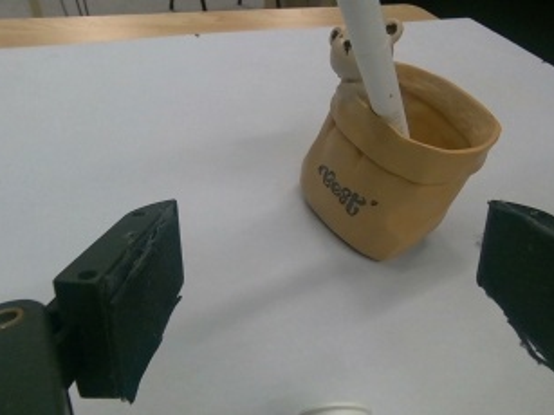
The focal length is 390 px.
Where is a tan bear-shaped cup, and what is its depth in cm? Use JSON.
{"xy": [385, 177], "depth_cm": 17.6}
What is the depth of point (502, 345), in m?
0.192
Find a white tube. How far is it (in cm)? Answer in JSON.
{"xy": [381, 73], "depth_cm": 14.8}
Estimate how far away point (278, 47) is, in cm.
37.5
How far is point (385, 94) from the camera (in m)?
0.156
